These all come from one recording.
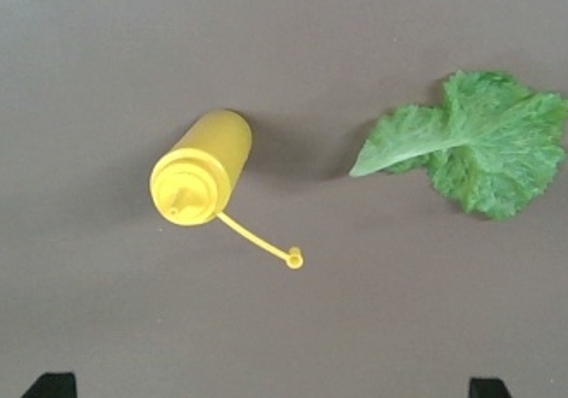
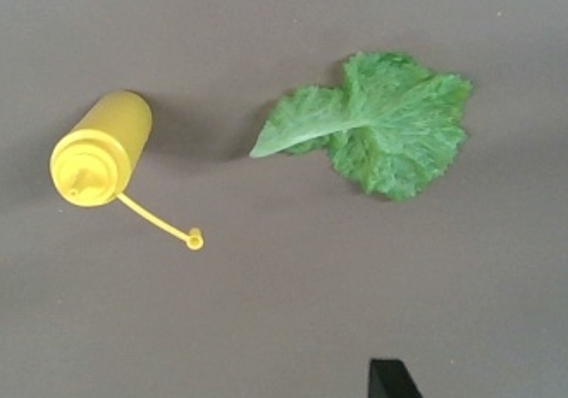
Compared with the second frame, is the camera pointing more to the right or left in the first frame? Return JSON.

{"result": "left"}

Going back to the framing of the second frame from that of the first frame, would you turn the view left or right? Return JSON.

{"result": "right"}

